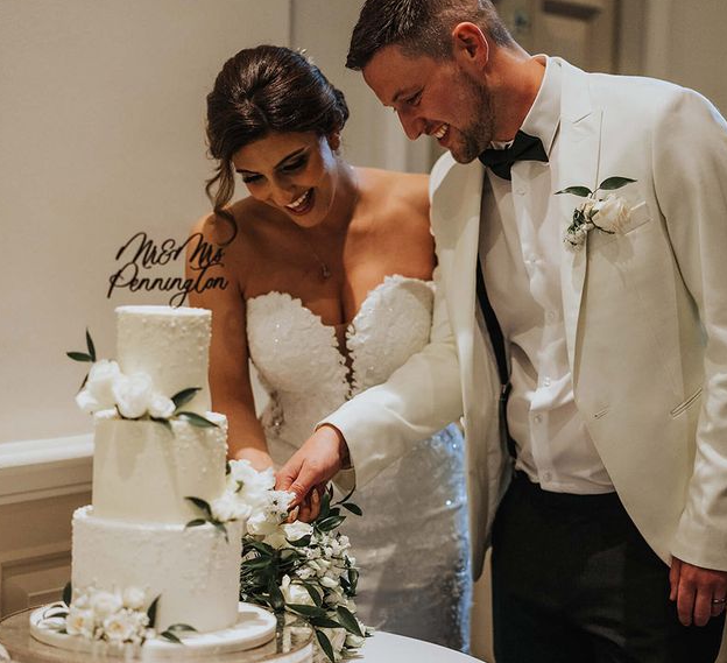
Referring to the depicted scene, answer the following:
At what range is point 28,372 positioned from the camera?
267cm

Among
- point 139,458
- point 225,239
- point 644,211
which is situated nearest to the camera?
point 139,458

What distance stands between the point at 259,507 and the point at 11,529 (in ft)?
3.15

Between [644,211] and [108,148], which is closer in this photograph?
[644,211]

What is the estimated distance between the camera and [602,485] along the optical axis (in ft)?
7.22

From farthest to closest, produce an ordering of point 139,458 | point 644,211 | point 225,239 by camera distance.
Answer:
point 225,239
point 644,211
point 139,458

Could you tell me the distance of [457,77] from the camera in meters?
2.18

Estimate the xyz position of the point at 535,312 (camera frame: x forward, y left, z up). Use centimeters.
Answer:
(226, -33, 4)

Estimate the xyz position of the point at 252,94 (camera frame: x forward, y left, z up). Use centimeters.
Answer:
(231, 22, 46)

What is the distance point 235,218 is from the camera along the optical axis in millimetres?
2637

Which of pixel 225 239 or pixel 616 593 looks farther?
pixel 225 239

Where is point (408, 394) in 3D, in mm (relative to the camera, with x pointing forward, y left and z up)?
(2421, -92, -129)

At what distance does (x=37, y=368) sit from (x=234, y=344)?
470mm

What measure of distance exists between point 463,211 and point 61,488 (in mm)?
1102

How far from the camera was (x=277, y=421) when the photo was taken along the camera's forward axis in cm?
268

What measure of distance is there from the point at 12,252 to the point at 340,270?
0.72 m

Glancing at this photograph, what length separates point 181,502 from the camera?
1.69m

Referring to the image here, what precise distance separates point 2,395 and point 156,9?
965 millimetres

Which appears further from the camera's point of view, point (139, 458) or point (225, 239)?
point (225, 239)

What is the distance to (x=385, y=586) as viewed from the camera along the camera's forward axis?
2627 millimetres

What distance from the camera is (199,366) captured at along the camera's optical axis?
1.72m

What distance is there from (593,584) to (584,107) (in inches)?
34.9

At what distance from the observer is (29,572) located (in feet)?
8.70
